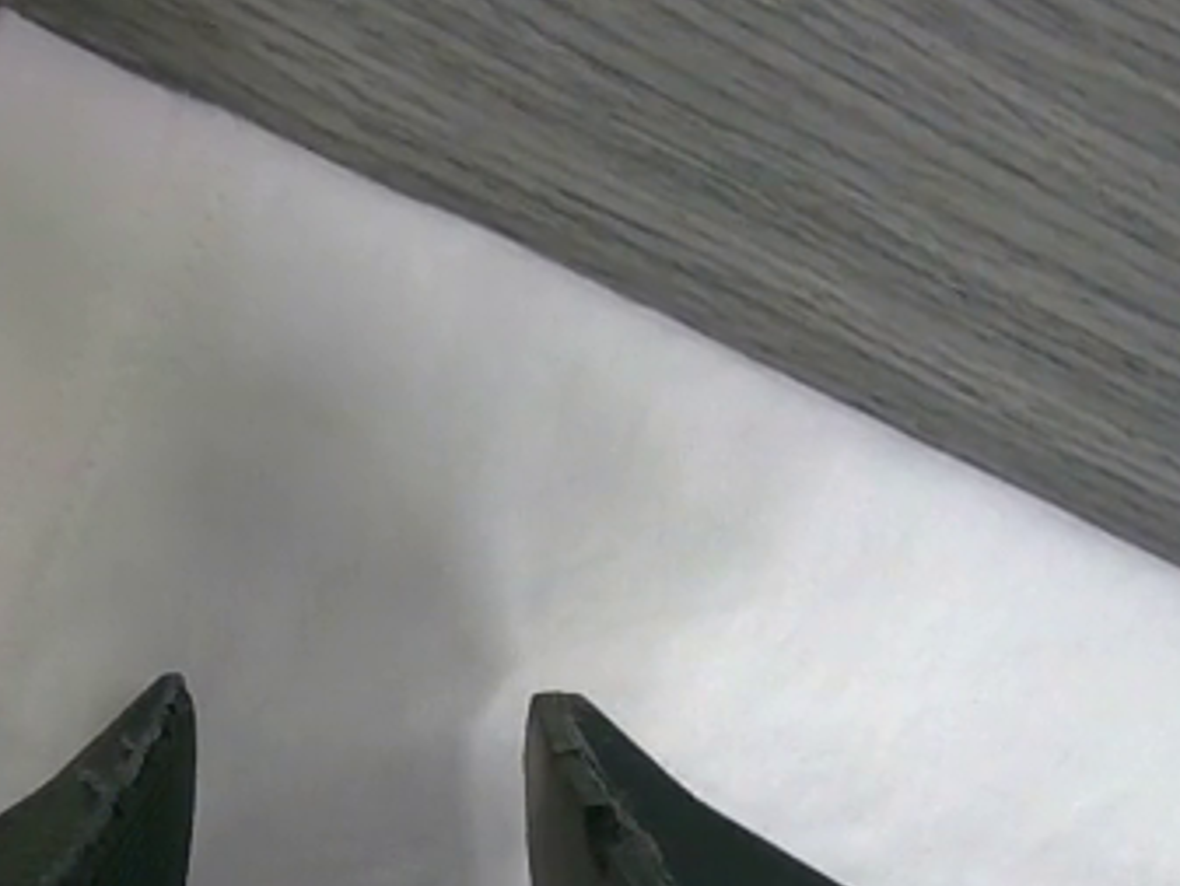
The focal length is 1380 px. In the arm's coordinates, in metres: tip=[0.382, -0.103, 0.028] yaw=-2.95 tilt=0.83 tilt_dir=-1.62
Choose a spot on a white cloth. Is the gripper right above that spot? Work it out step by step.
White cloth: at (215, 411)
Spot straight below the gripper: (343, 703)
Error right in the image ≈ -0.016 m
Error up in the image ≈ 0.035 m
Image right, in the arm's axes = (cos(yaw), sin(yaw)) = (cos(-2.95), sin(-2.95)) = (-0.982, -0.190)
Image up, in the arm's axes = (-sin(yaw), cos(yaw)) = (0.190, -0.982)
Move = error right × image right + error up × image up = -0.016 × (-0.982, -0.190) + 0.035 × (0.190, -0.982) = (0.022, -0.031) m
Target = tip + move = (0.382, -0.103) + (0.022, -0.031) = (0.404, -0.134) m
Length of the move = √(0.022² + (-0.031)²) = 0.038 m
Lined up (within 0.02 m)? 0.038 ≥ 0.02, so no
